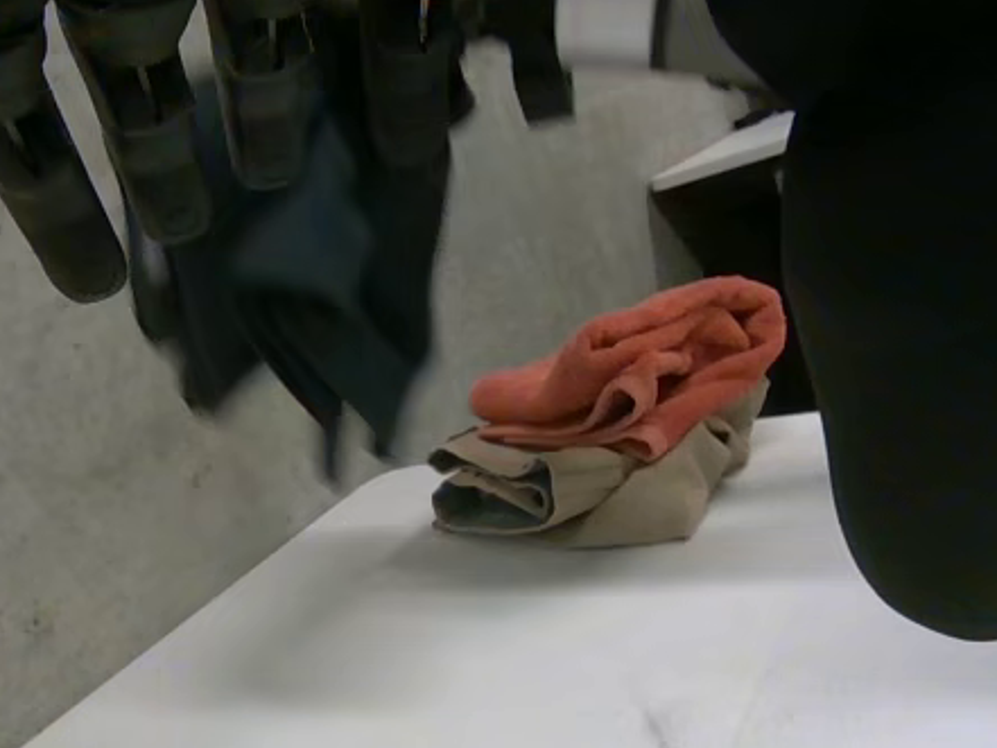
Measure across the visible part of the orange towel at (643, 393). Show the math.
True span ≈ 10.5 cm
Opposite edges: (604, 317), (671, 445)
Span in the image = sqrt((671 - 604)^2 + (445 - 317)^2) = 144 px
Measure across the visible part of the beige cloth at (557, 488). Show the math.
True span ≈ 25.6 cm
Opposite edges: (434, 510), (746, 456)
Span in the image = sqrt((746 - 434)^2 + (510 - 456)^2) = 317 px
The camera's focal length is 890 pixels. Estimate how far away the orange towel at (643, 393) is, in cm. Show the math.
Depth = focal length * true span / span in the image = 890 * 10.5 / 144 = 64.9 cm
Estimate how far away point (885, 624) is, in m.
0.454
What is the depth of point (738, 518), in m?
0.613
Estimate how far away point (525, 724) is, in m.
0.484
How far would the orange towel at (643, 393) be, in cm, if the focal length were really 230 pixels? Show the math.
Depth = focal length * true span / span in the image = 230 * 10.5 / 144 = 16.8 cm
